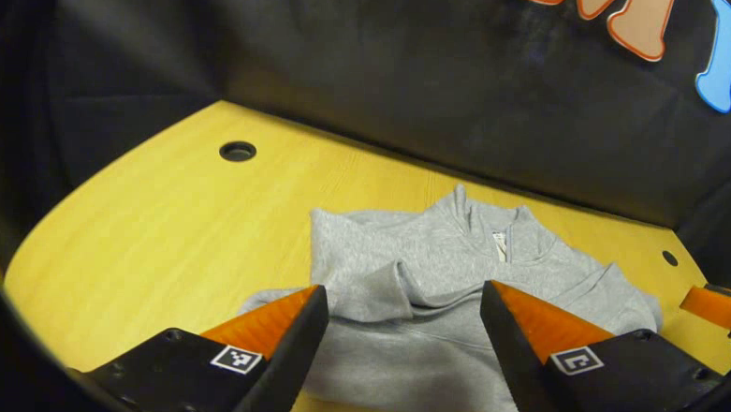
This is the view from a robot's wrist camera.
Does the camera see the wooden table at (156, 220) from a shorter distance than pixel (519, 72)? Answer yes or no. yes
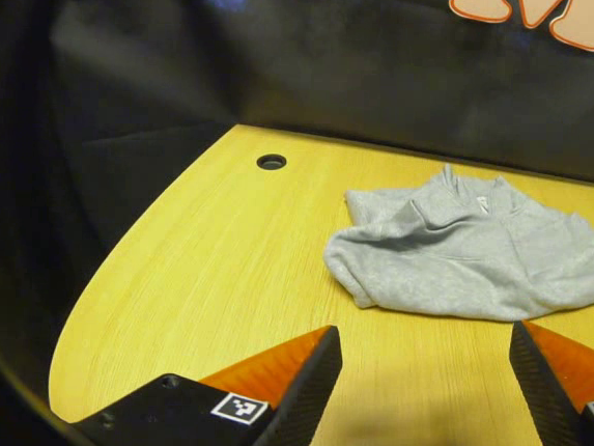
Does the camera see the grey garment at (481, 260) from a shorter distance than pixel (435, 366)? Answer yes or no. no
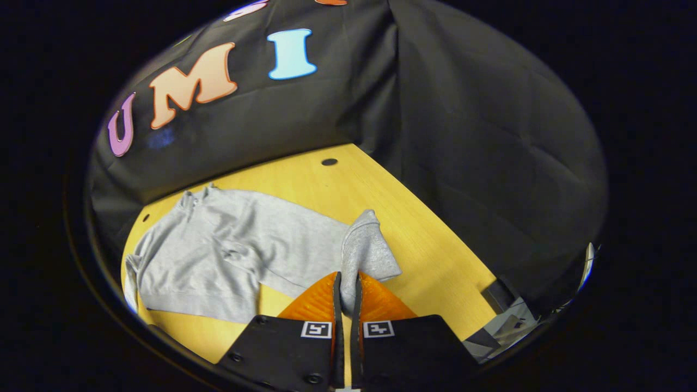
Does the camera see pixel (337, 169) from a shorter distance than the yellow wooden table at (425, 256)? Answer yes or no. no
